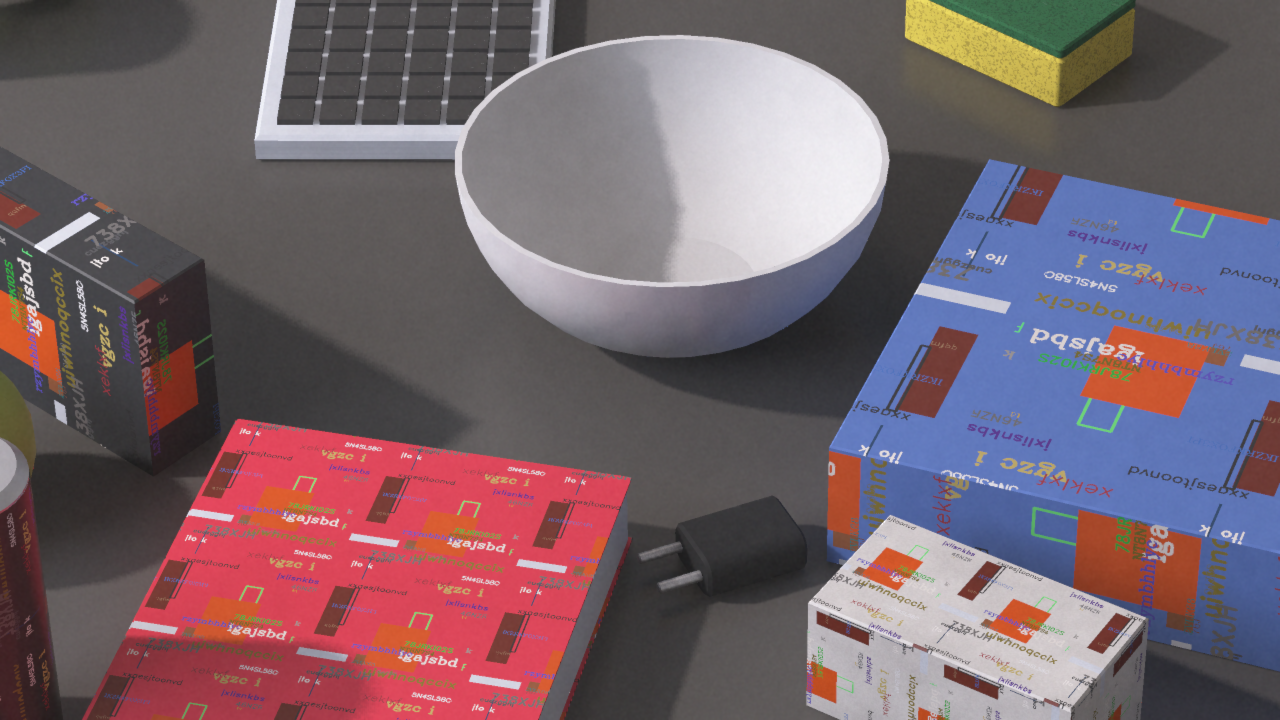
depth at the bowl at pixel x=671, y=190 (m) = 1.80
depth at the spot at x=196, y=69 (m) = 1.90
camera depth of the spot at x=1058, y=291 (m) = 1.66
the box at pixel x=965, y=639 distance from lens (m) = 1.51
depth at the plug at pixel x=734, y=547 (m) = 1.60
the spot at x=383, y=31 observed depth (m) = 1.89
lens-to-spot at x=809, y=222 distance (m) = 1.77
